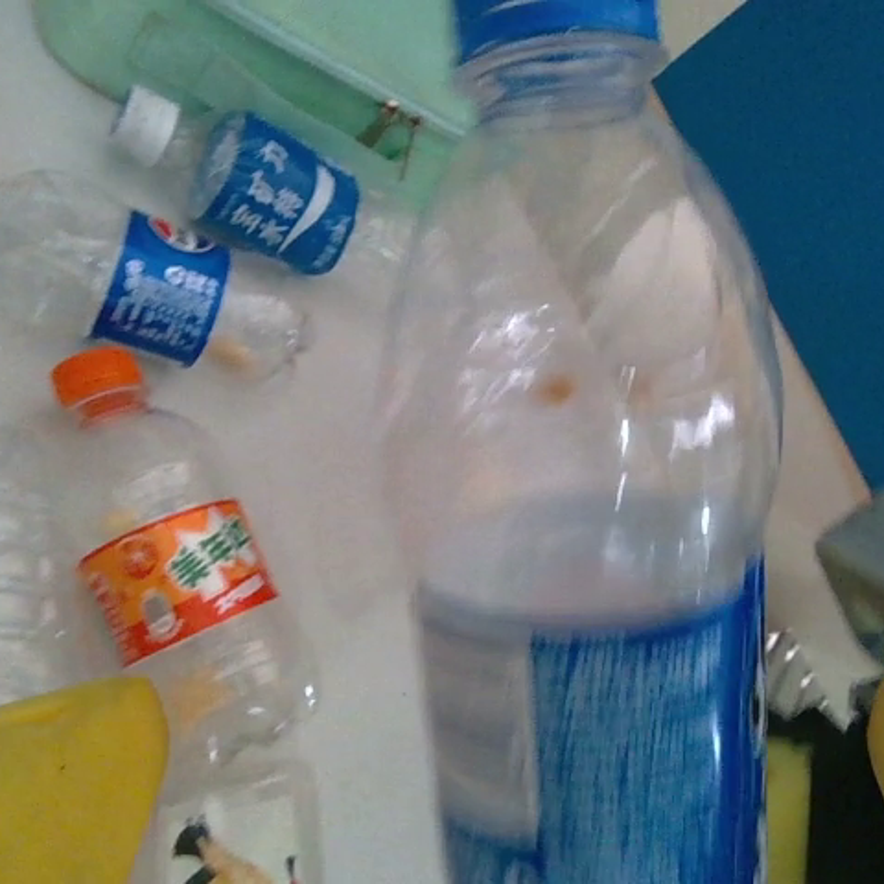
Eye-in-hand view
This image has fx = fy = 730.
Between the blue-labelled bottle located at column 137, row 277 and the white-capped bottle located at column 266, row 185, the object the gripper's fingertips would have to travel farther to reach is the white-capped bottle.
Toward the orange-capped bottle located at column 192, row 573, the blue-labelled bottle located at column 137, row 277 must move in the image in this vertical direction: down.
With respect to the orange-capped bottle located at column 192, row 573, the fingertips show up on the right side of the frame.
